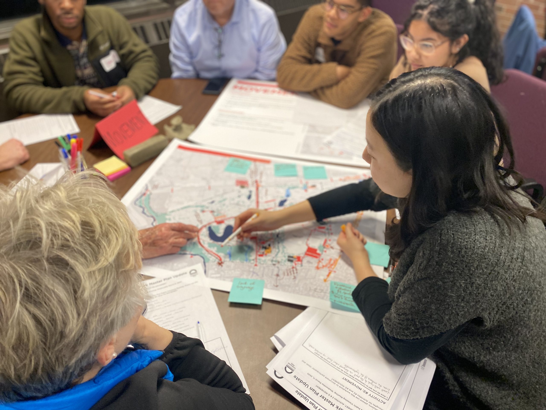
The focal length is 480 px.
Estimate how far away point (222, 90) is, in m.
1.978
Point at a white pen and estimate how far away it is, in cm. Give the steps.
Location: (238, 230)
Edges: (220, 246), (257, 213)
Apparent size = √((257 − 220)² + (246 − 213)²) = 50 px
Physical size ≈ 13.2 cm
Distance from the camera = focal length × physical size / apparent size = 480 × 13.2 / 50 = 126.7 cm
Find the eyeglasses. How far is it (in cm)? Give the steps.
Location: (420, 45)
Edges: (400, 42), (447, 40)
Apparent size = √((447 − 400)² + (42 − 40)²) = 47 px
Physical size ≈ 14.4 cm
Distance from the camera = focal length × physical size / apparent size = 480 × 14.4 / 47 = 147.1 cm
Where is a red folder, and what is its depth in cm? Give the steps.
Location: (124, 129)
Edges: (91, 141), (148, 121)
Apparent size = √((148 − 91)² + (141 − 121)²) = 60 px
Physical size ≈ 20.2 cm
Distance from the camera = focal length × physical size / apparent size = 480 × 20.2 / 60 = 161.6 cm
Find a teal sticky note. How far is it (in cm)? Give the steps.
Location: (247, 291)
Edges: (229, 292), (263, 290)
Apparent size = √((263 − 229)² + (292 − 290)²) = 34 px
Physical size ≈ 8.2 cm
Distance from the camera = focal length × physical size / apparent size = 480 × 8.2 / 34 = 115.8 cm
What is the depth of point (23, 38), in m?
1.911
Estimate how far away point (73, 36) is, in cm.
198.4
